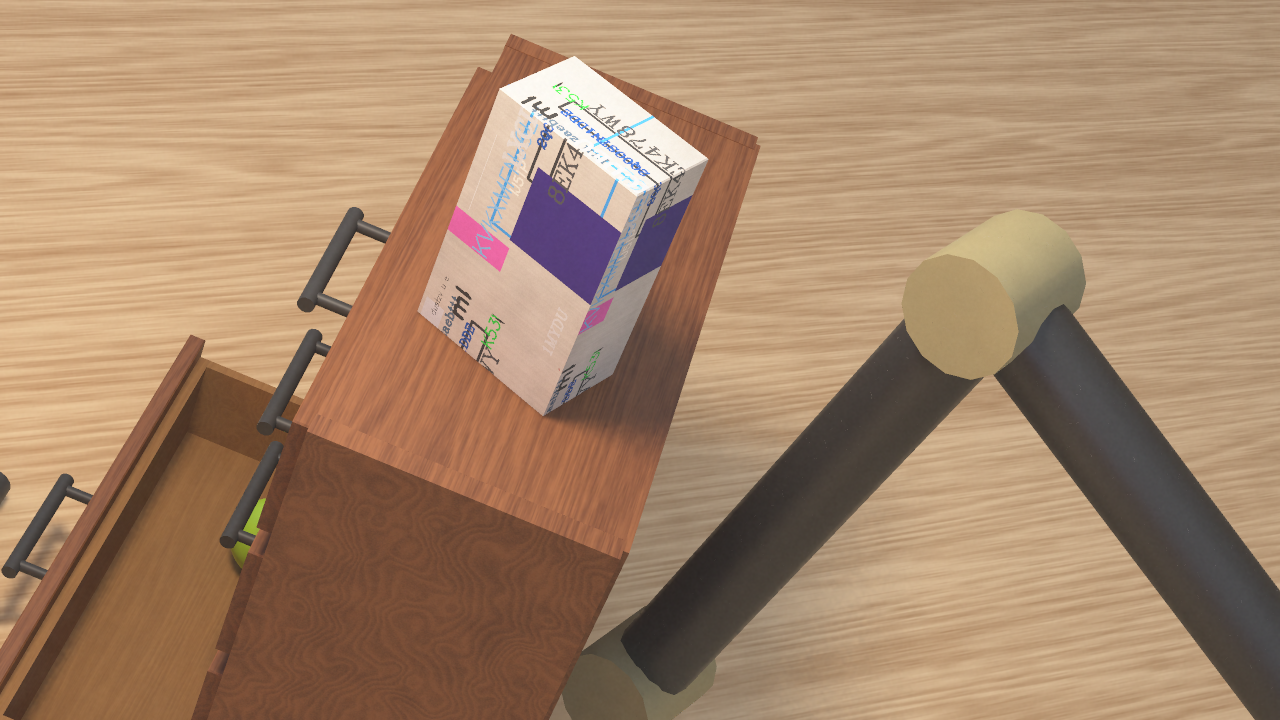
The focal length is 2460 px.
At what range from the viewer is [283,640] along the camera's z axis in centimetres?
140.1

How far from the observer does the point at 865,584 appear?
2.04 m

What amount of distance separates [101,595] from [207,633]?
0.08 metres

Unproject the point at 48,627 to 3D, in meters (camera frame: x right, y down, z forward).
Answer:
(-0.385, 0.174, 1.605)

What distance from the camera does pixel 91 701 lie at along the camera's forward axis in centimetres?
166.0

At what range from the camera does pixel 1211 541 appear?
1.37 metres

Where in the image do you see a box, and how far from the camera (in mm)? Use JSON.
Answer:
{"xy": [559, 232], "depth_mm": 1317}

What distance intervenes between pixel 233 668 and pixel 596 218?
1.159 ft

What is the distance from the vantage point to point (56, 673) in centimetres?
166.7

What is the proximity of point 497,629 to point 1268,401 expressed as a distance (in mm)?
1284

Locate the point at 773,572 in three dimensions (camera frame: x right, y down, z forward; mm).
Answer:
(82, 131, 1518)

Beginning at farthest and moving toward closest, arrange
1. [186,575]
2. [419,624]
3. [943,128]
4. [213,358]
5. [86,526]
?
[943,128] → [213,358] → [186,575] → [86,526] → [419,624]

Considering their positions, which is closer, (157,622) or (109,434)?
(157,622)

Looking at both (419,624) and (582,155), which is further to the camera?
(419,624)

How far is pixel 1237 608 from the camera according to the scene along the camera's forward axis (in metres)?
1.37

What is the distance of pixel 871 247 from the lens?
2.40 metres

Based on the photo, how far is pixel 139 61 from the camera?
2227 millimetres

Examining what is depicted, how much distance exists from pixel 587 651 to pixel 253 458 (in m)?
0.38
